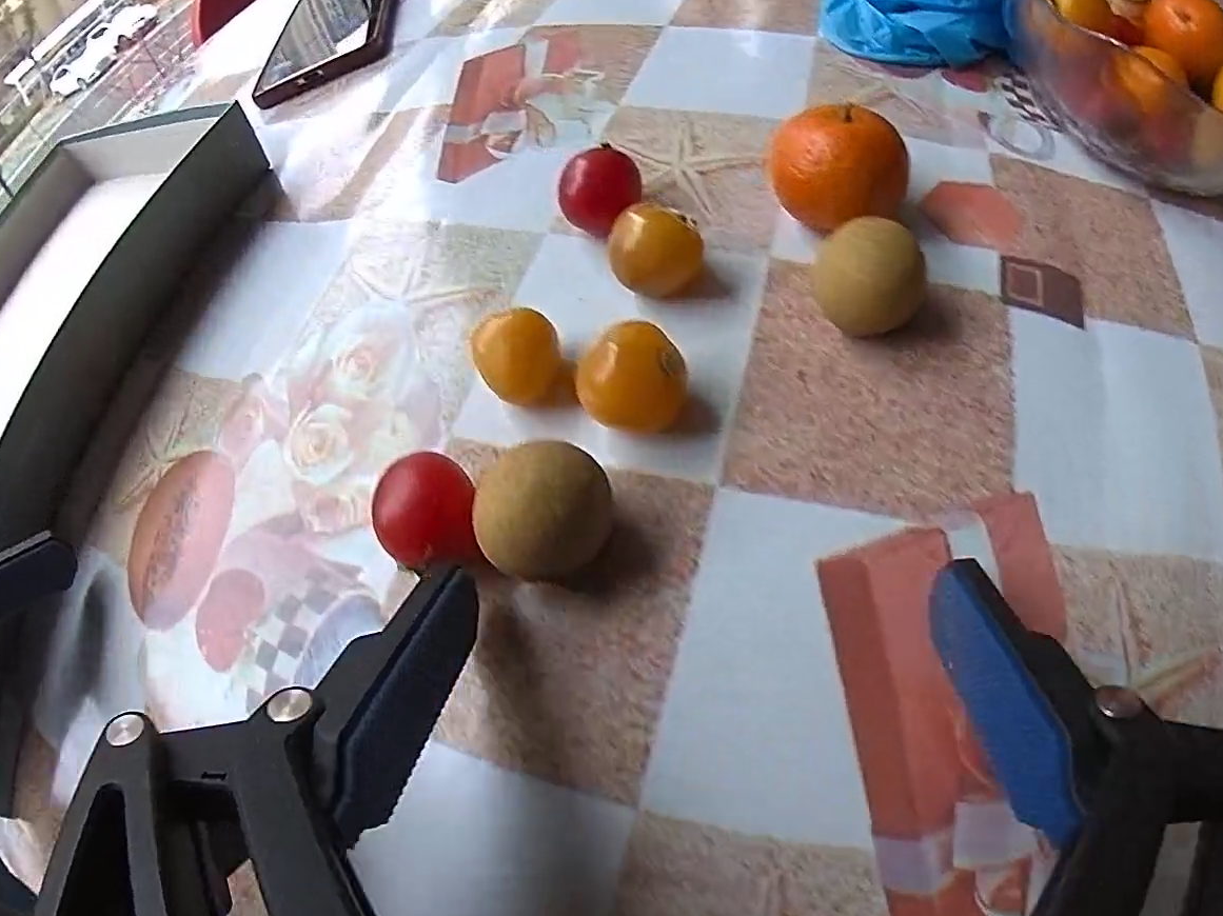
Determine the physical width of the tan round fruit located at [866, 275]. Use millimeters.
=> 27 millimeters
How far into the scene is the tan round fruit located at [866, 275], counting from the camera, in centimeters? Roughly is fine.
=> 13 centimeters
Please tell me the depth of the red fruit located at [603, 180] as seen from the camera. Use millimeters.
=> 161 millimeters
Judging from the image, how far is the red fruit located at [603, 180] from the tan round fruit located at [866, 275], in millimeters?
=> 73 millimeters
